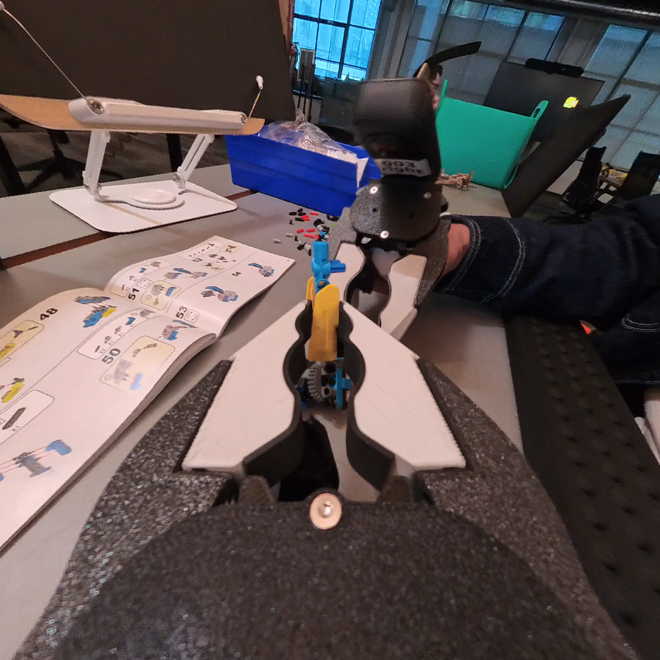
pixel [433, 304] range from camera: 14.9 inches
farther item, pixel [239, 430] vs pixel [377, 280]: pixel [377, 280]
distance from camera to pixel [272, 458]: 2.7 inches
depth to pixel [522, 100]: 179.4 inches
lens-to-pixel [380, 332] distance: 4.3 inches
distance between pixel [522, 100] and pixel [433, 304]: 250.4 inches
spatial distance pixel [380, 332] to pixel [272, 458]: 2.4 inches
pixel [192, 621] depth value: 1.5 inches
